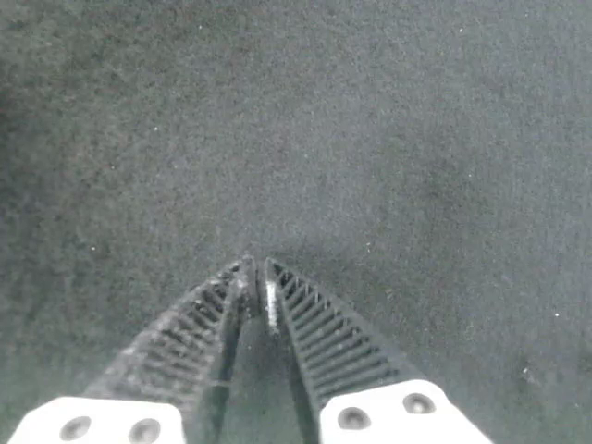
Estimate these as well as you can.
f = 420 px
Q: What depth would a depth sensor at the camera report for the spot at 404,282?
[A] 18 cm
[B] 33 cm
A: [A]
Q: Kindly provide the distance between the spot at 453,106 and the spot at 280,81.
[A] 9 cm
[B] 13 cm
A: [A]
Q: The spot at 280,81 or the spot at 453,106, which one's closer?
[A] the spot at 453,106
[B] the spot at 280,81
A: [B]
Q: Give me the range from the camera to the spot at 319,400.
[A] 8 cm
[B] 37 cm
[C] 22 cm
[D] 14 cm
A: [A]
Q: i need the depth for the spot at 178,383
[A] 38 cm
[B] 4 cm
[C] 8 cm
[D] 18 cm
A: [C]
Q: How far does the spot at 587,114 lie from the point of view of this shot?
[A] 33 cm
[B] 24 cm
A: [B]
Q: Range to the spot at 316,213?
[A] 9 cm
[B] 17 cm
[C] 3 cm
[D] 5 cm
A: [B]
